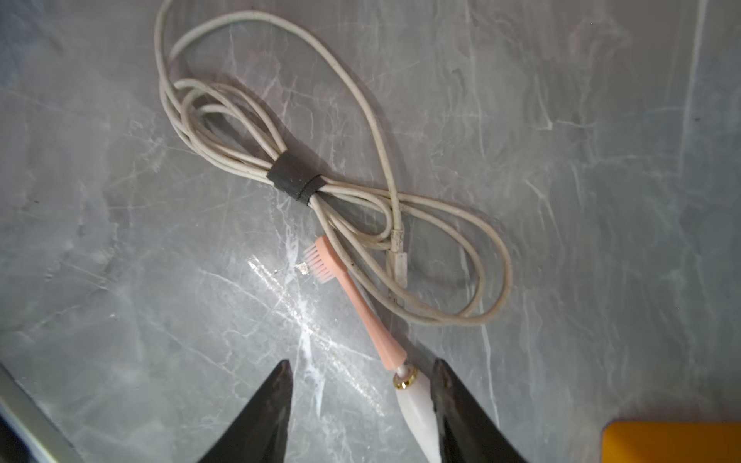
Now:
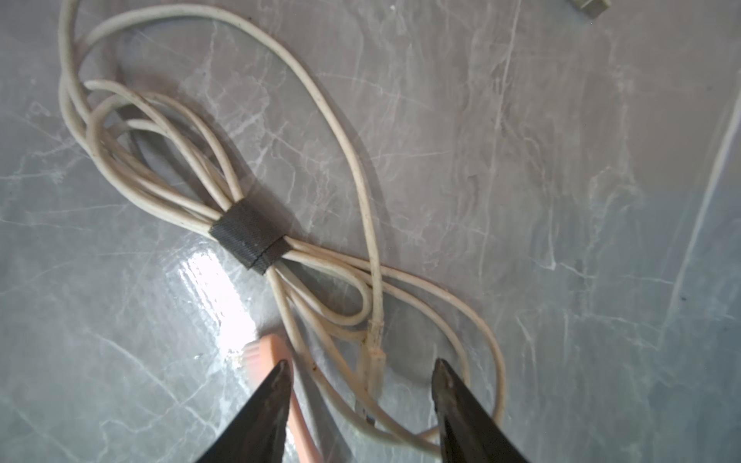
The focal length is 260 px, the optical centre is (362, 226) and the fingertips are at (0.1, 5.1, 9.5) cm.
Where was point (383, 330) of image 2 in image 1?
[403, 235]
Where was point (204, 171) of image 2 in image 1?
[259, 133]
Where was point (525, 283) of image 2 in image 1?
[526, 148]
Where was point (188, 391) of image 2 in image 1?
[275, 299]
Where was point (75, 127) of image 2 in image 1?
[173, 115]
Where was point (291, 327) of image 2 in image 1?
[335, 242]
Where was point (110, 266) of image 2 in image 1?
[203, 221]
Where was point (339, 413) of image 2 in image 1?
[384, 300]
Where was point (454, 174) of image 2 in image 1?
[439, 73]
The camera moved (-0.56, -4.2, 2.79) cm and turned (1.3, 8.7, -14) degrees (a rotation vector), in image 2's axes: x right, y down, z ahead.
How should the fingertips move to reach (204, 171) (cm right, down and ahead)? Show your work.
Same point in image 1: (259, 133)
Lens distortion: small
With the camera's turn undone = (259, 133) rotated by (-1.3, -8.7, 14) degrees = (239, 105)
Disparity in y = 105 - 171 = -66 px
Pixels from centre = 105 - 226 = -121 px
Depth = (focal length · move down - pixels from centre · move ahead) / disparity = (260 · (-4.2) - (-121) · 2.79) / (-66) = (-1092 - (-337.59)) / (-66) = -754.41 / (-66) = 11.4 cm
Right of the camera = (x - centre x) · depth / focal length = (204 - 362) · 11.4 / 260 = -6.9 cm
Down from the camera = (y - centre y) · depth / focal length = (171 - 226) · 11.4 / 260 = -2.4 cm
From the fingertips = (right, down, depth) - fingertips = (-6.9, -2.4, 11.4) - (0.1, 5.1, 9.5) = (-7.0, -7.5, 1.9) cm
Would closing now pinch that exact spot? no
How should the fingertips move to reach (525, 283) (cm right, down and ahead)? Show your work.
Same point in image 1: (526, 148)
Lens distortion: small, but non-square pixels can throw off triangulation
Estimated depth ≈ 12.6 cm
Right of the camera ≈ 7.9 cm
Down from the camera ≈ 2.6 cm
From the fingertips = (right, down, depth) - fingertips = (7.9, 2.6, 12.6) - (0.1, 5.1, 9.5) = (7.8, -2.5, 3.1) cm
Would closing now pinch that exact spot? no
